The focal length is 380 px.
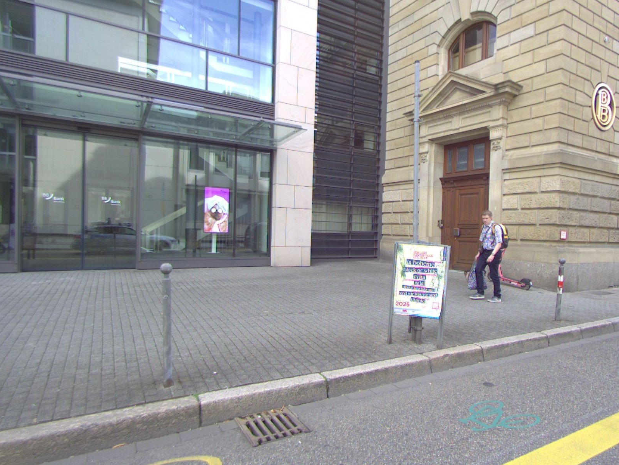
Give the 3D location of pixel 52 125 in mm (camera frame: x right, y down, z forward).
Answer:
(-5921, -2359, 9129)

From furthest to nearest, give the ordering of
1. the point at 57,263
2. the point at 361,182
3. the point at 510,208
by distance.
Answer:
1. the point at 361,182
2. the point at 57,263
3. the point at 510,208

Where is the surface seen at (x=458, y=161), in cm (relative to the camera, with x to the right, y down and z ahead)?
(477, -218, 1200)

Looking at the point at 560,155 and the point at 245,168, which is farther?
the point at 245,168

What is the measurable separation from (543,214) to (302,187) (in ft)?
21.5

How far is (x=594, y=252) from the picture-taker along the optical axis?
9.88 meters

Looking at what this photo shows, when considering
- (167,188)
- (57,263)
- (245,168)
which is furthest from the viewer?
(245,168)

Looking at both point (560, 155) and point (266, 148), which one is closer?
point (560, 155)

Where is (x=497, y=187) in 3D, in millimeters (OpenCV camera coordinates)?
(5125, -1175, 10193)

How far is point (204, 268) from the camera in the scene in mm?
9976

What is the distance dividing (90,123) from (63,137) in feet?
58.8

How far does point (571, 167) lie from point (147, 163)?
2684 cm

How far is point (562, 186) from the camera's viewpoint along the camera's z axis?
9.12 meters

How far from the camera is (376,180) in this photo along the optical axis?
46.3 feet

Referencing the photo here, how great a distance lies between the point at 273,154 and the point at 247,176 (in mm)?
21288

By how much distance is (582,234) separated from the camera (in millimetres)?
9607

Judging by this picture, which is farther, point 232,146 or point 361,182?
point 361,182

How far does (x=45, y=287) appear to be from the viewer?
6975mm

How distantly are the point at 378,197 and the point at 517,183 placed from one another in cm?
522

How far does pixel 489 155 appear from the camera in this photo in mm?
10335

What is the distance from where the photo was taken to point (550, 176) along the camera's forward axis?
9.07 m

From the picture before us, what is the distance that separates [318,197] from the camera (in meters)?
13.1

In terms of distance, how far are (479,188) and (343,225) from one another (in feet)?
16.3
